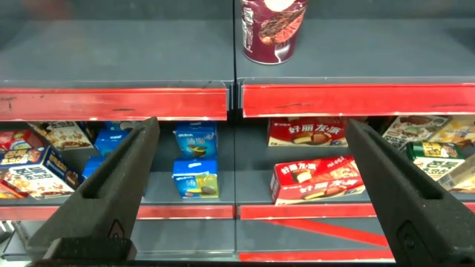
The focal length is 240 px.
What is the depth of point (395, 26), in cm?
40.9
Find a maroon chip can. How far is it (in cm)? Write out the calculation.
Pixel: (272, 17)
Edge pixels: (243, 32), (297, 32)
Size in pixels = 297 - 243 = 54 px
True size ~ 7.4 cm
Distance = focal length * true size / size in pixels = 240 * 7.4 / 54 = 32.9 cm
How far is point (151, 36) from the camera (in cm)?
37.3
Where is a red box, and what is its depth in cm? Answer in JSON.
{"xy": [320, 179], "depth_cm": 55.9}
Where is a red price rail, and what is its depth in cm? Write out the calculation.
Pixel: (304, 96)
Edge pixels: (358, 78), (358, 115)
Size in pixels = 115 - 78 = 37 px
True size ~ 5.2 cm
Distance = focal length * true size / size in pixels = 240 * 5.2 / 37 = 33.7 cm
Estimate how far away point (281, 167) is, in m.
0.580
